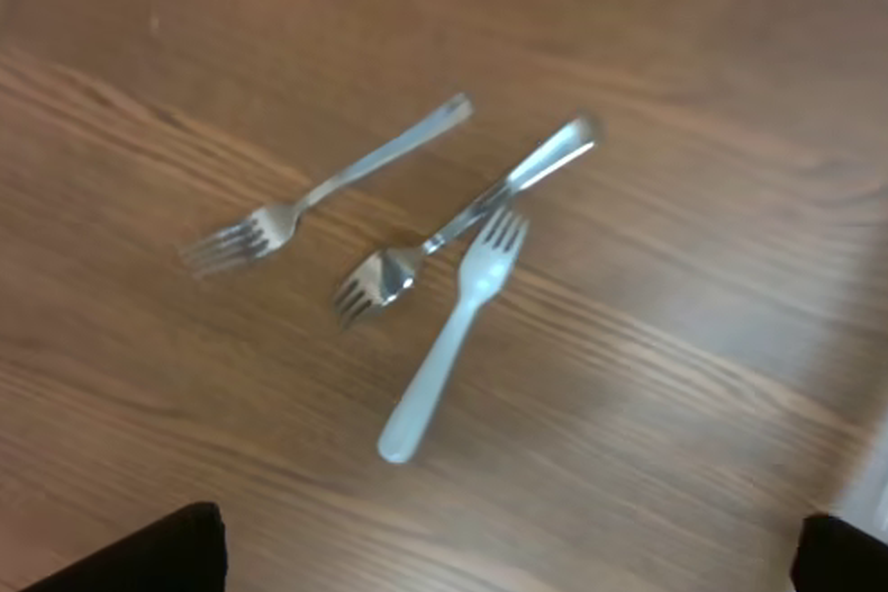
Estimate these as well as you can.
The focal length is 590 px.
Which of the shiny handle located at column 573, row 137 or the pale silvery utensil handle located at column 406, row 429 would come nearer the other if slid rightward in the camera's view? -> the pale silvery utensil handle
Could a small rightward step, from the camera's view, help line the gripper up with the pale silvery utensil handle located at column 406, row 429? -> no
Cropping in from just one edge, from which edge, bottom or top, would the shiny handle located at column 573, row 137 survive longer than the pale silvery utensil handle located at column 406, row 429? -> bottom
